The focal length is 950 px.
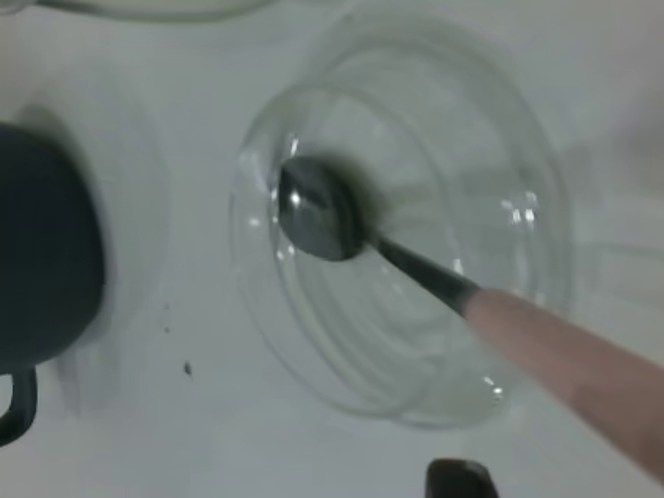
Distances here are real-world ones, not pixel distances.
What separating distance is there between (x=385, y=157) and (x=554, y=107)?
0.159 feet

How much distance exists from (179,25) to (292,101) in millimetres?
53

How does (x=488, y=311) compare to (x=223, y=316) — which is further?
(x=223, y=316)

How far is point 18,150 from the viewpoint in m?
0.333

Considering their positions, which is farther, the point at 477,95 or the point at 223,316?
the point at 223,316

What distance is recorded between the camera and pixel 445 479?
0.116 meters

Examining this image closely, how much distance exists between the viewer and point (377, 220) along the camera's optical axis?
0.750 ft

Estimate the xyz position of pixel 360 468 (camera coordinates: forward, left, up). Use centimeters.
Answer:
(25.5, -0.8, -5.9)

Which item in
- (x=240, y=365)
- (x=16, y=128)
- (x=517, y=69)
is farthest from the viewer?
(x=16, y=128)

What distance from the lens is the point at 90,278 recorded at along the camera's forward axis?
339mm

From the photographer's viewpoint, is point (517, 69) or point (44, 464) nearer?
point (517, 69)

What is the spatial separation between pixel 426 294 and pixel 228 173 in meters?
0.080

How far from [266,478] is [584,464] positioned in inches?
4.80

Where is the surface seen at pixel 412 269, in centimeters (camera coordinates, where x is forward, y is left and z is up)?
(20.6, -1.7, -0.4)

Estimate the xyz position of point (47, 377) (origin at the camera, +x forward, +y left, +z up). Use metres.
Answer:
(0.410, 0.123, -0.056)

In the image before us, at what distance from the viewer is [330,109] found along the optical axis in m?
0.234

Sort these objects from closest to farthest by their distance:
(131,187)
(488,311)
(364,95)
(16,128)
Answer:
1. (488,311)
2. (364,95)
3. (131,187)
4. (16,128)

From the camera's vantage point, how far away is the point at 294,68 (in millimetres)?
241

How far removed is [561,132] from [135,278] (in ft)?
0.608

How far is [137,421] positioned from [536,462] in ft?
0.614

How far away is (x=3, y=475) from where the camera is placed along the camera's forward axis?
48.4 cm

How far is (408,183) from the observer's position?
0.718 ft

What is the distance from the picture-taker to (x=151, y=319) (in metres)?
0.328
